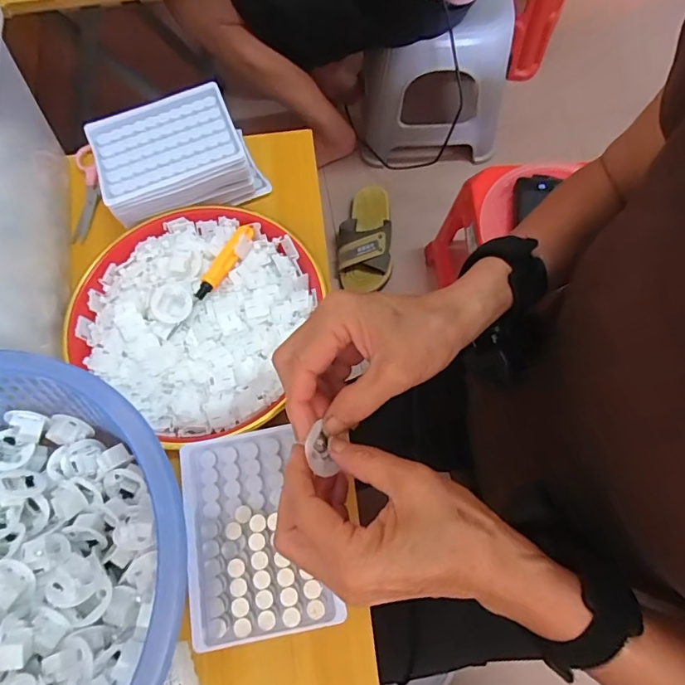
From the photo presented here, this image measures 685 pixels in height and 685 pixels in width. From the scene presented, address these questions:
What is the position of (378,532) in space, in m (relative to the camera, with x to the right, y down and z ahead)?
(0.017, 0.089, 0.223)

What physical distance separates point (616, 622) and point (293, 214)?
0.485 metres

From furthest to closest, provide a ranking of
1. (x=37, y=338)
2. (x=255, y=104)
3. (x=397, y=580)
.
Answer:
(x=255, y=104)
(x=37, y=338)
(x=397, y=580)

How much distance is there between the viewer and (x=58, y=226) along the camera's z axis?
0.457 meters

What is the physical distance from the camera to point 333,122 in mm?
1037

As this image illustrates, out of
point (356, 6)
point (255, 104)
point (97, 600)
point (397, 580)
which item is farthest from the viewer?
point (255, 104)

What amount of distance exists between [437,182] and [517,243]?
84.4 cm

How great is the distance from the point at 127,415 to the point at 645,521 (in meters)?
0.294

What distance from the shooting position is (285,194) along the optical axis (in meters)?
0.557

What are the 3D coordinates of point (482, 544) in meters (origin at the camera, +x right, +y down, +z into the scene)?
(0.066, 0.095, 0.223)

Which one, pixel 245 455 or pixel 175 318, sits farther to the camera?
pixel 175 318

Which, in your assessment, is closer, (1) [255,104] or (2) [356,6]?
(2) [356,6]

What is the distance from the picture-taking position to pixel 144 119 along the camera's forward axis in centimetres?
44.5

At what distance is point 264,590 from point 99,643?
0.117m

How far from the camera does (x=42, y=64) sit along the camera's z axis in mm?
1144

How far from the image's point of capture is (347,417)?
26.8 cm

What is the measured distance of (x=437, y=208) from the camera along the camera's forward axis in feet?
3.615

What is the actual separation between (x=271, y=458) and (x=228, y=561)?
0.234 ft

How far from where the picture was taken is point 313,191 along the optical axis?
557 mm

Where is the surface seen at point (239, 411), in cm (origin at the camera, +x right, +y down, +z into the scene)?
(-8.3, 5.6, 38.1)

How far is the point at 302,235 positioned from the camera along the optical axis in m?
0.582

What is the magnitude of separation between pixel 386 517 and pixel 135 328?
0.275 meters

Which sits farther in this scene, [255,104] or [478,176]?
[255,104]
